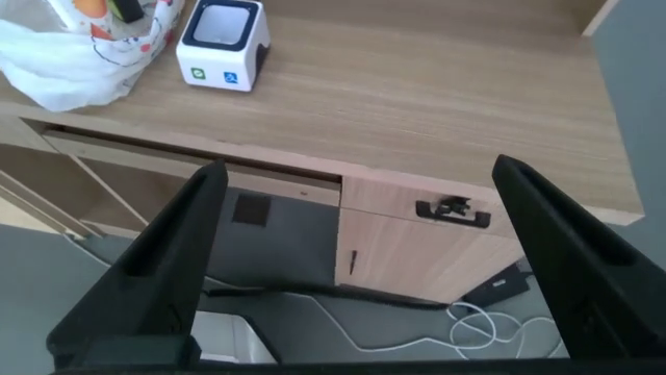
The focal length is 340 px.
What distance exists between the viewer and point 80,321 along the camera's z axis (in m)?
0.066

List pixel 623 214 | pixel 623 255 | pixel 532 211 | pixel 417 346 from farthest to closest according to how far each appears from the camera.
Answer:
pixel 417 346
pixel 623 214
pixel 532 211
pixel 623 255

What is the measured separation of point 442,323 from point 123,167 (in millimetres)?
947

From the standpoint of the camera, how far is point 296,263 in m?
1.086

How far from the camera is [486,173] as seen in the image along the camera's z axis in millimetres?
424

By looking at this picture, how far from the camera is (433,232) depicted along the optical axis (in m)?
0.574

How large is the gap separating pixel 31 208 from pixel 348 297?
927 mm

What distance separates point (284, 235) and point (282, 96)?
0.723 metres

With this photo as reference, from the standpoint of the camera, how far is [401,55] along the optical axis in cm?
52.6

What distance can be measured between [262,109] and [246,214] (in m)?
0.752

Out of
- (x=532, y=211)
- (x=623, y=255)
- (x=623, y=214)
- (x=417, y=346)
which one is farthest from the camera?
(x=417, y=346)

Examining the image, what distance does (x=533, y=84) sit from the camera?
506 mm

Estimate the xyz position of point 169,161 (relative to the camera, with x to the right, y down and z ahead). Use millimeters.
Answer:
(-260, -40, 541)

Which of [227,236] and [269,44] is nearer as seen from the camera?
[269,44]

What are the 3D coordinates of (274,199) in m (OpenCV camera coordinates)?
(-0.204, 0.044, 1.202)

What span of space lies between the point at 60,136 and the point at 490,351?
1.153 meters

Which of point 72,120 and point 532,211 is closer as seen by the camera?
point 532,211

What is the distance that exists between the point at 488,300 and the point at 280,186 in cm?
85.7

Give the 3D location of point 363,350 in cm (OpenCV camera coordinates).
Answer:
(8.9, 46.4, 96.3)

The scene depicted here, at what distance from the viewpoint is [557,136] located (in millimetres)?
459

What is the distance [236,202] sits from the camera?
3.863 ft

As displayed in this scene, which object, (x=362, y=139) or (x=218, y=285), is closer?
(x=362, y=139)

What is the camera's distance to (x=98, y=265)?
1078 mm
